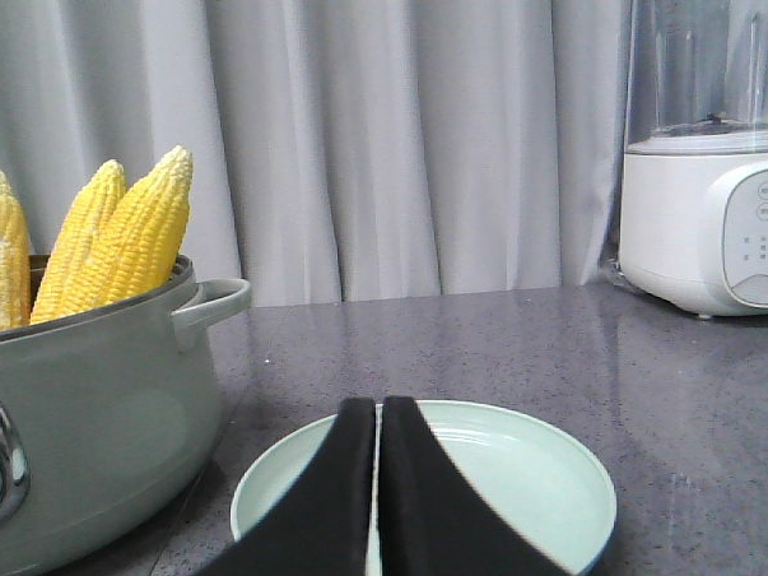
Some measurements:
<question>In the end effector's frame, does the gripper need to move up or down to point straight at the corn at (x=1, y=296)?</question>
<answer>To aim directly at the corn at (x=1, y=296), the end effector must shift, in its own frame, down.</answer>
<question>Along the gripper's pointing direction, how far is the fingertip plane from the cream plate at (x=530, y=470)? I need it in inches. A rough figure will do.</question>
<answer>Estimated 8 in.</answer>
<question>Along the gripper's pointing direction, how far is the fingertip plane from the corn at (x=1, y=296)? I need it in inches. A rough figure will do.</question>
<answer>Estimated 12 in.</answer>
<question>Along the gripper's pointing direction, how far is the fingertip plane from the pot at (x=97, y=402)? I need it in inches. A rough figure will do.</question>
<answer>Estimated 7 in.</answer>
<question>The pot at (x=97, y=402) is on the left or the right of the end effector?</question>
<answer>I'm going with left.</answer>
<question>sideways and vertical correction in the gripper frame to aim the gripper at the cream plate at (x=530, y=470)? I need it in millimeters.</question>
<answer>The in-plane displacement from the gripper axis to the cream plate at (x=530, y=470) amounts to 89 mm to the right and 163 mm down.</answer>
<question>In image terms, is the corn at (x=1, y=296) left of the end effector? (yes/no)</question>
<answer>yes</answer>
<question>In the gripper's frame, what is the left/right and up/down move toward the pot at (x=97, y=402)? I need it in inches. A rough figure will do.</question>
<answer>The sideways and vertical offset from the gripper's axis to the pot at (x=97, y=402) is 5 in to the left and 4 in down.</answer>
